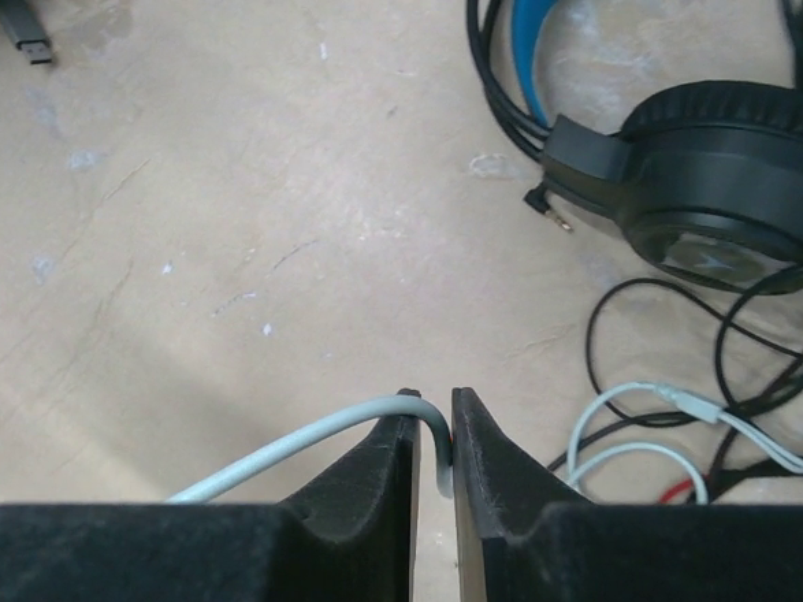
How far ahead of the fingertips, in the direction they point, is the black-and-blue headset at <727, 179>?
3.5 in
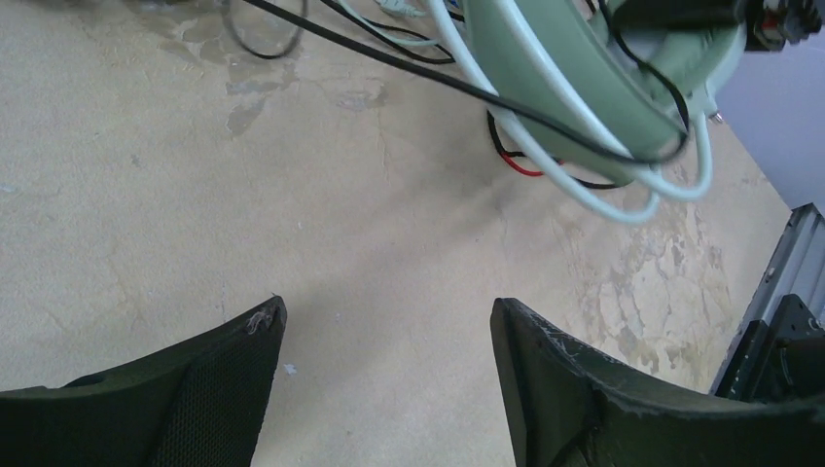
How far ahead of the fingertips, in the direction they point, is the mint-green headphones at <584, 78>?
3.8 in
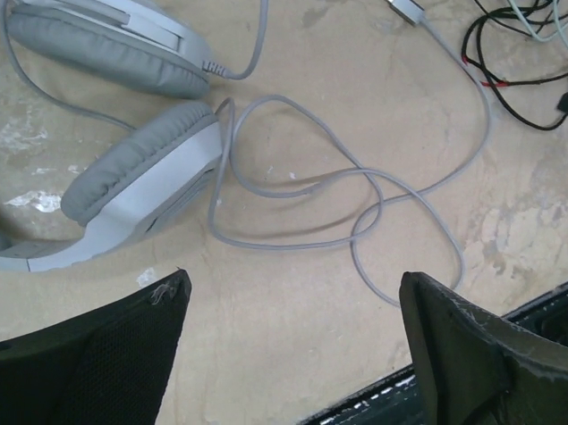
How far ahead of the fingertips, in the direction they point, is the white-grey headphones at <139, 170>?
3.3 in
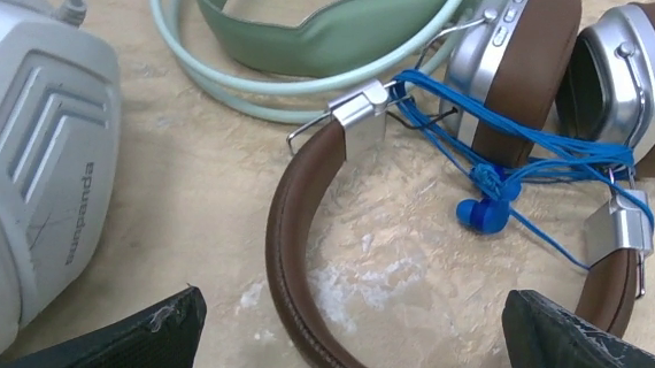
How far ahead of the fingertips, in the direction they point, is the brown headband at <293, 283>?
0.8 in
